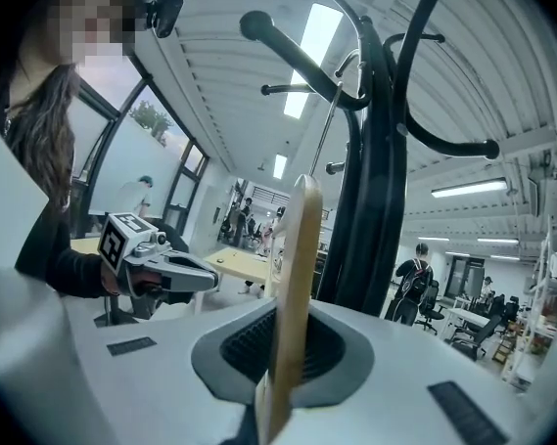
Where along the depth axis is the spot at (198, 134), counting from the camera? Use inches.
I'd estimate 108.3in.
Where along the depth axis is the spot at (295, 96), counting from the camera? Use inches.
I'd estimate 46.8in.
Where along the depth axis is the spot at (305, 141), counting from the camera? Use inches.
I'd estimate 86.2in.
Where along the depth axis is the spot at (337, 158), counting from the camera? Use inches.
I'd estimate 99.9in.
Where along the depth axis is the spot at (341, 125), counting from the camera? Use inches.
I'd estimate 67.8in.
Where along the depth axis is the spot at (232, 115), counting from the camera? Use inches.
I'd estimate 87.9in.
